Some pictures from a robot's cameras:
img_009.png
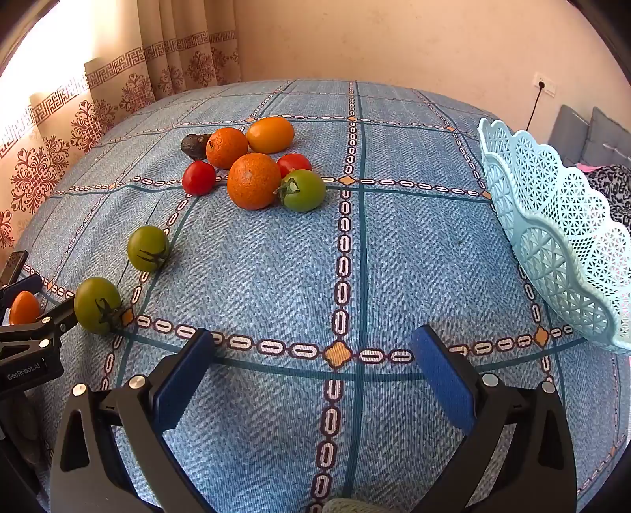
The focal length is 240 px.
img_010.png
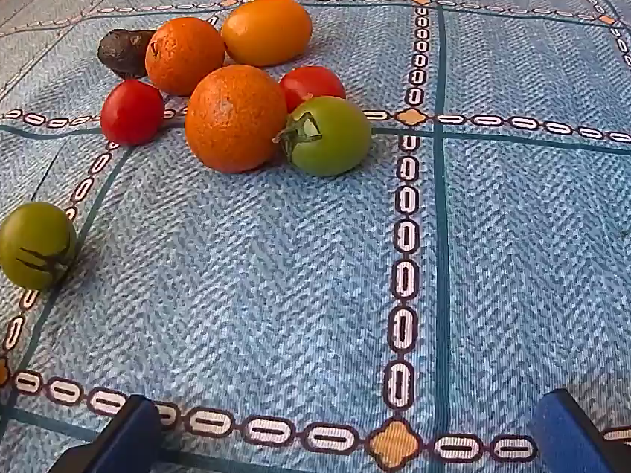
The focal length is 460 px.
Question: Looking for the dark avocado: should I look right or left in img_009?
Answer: left

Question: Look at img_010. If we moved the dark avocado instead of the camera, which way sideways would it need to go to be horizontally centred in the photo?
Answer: right

